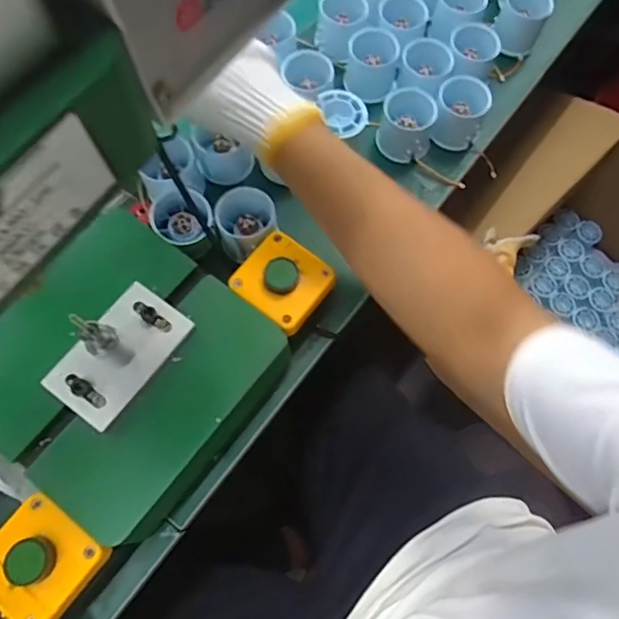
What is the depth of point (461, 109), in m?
0.52
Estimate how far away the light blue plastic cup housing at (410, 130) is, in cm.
53.6
